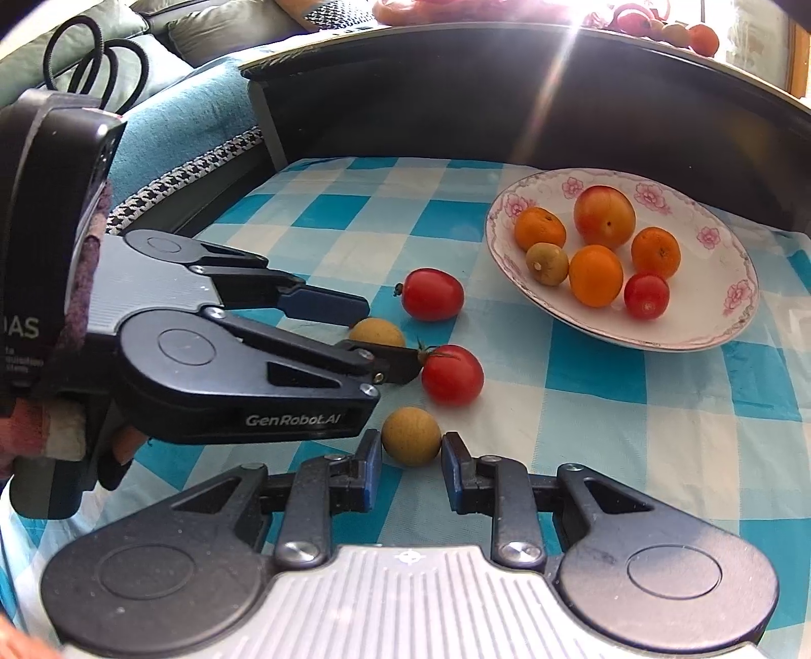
**Question:** How far off is the tomato near <451, 375> from whoever took this picture?
**Answer:** About 17 centimeters

**Question:** How wide does the tomato near <451, 375> measure?
**Answer:** About 3 centimeters

**Question:** Depth to the sofa near <178, 117>, please.
**Answer:** About 32 centimeters

**Question:** Quick one: depth of the bowl near <710, 315>?
**Answer:** About 17 centimeters

